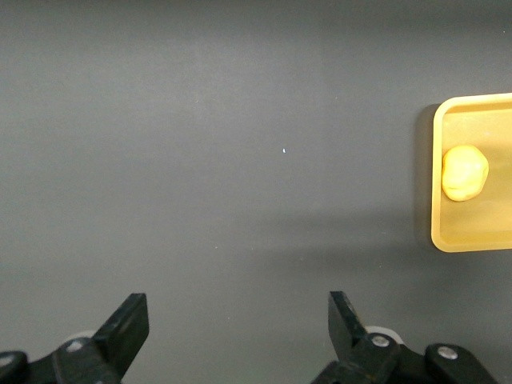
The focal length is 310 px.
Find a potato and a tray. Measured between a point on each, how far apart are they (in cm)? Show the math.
Potato: pixel (464, 172), depth ≈ 49.6 cm
Tray: pixel (436, 232), depth ≈ 53.4 cm
Offset in the image plane ≈ 10.4 cm
Depth offset = 53.4 − 49.6 = 3.8 cm
Distance = √(offset in the image plane² + depth offset²) = √(10.4² + 3.8²) = 11.1 cm
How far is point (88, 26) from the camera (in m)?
0.516
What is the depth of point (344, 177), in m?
0.548
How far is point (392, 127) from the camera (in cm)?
53.2
